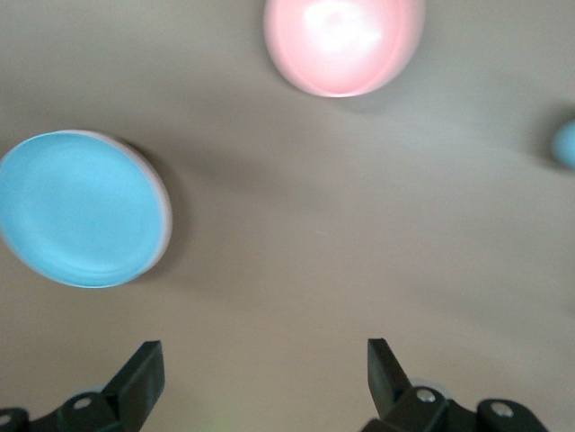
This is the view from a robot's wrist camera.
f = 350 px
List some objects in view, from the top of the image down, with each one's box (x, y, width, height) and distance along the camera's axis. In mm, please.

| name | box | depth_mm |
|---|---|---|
| pink bowl | [265, 0, 159, 97] | 381 |
| blue plate | [0, 130, 172, 158] | 459 |

